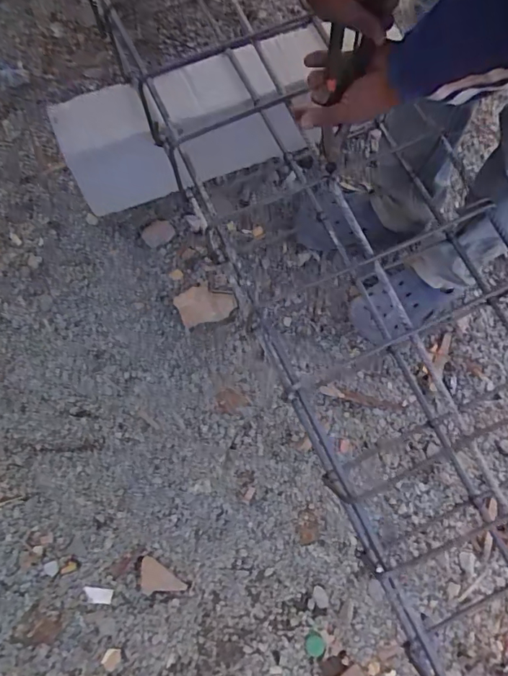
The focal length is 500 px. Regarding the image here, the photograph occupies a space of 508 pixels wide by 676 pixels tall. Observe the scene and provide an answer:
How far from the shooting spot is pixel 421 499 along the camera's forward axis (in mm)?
851

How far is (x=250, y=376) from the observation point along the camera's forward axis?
893 millimetres

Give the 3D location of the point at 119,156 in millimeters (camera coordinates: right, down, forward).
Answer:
(-240, -324, 889)

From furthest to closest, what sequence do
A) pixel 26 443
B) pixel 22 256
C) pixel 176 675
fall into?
pixel 22 256
pixel 26 443
pixel 176 675

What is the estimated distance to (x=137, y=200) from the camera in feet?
3.023

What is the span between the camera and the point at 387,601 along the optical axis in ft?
2.636

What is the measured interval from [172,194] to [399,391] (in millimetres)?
578

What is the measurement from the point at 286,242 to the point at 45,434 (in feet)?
1.854

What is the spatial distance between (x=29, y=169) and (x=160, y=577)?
32.43 inches

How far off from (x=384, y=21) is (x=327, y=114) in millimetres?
102

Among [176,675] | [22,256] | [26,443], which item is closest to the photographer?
[176,675]

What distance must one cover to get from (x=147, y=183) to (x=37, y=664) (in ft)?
2.676

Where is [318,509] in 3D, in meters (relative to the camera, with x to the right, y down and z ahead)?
(0.109, 0.290, 0.839)

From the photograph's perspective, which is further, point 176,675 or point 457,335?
point 457,335

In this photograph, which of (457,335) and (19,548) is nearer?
(19,548)

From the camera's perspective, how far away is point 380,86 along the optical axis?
53.6cm

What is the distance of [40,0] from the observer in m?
1.103

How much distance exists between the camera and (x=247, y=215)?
0.987m

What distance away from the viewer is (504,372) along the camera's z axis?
2.968 ft

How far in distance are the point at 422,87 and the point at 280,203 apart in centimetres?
51.6

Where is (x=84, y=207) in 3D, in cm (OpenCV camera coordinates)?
(-33.9, -26.2, 99.3)

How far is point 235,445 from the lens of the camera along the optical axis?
2.844ft
